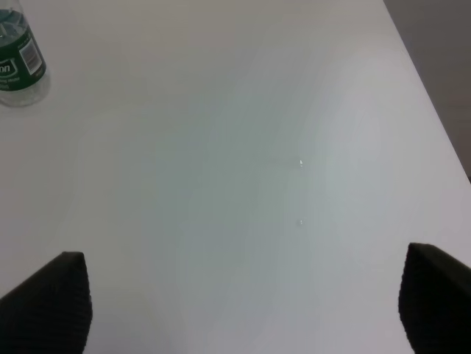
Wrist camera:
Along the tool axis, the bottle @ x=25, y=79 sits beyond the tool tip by 13.5 in.
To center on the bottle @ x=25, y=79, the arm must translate left.
